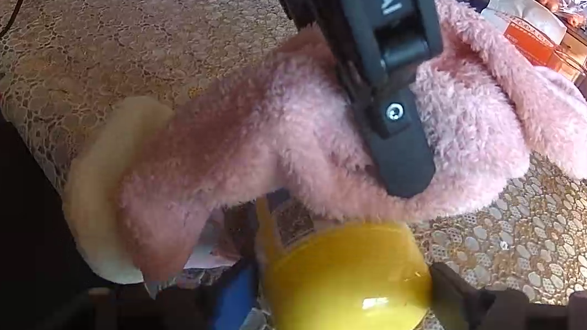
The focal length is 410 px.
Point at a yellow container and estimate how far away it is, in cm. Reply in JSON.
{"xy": [345, 290], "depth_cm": 11.1}
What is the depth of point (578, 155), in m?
0.144
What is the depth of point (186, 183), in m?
0.122
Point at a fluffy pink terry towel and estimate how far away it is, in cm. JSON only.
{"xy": [275, 125], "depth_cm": 11.8}
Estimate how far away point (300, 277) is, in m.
0.112
